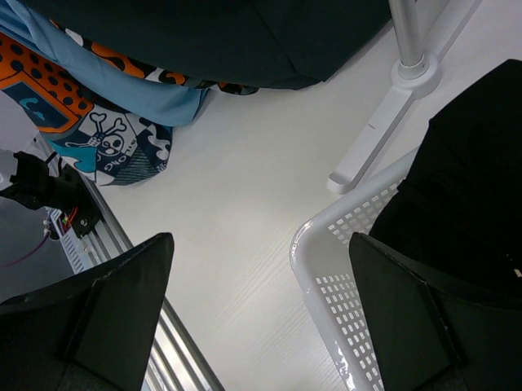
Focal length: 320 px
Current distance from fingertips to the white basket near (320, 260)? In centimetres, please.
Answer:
around 19.8 centimetres
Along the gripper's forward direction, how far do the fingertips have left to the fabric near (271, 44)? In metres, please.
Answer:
around 0.322 metres
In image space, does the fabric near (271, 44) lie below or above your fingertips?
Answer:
above
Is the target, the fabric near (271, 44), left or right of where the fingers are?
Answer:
right
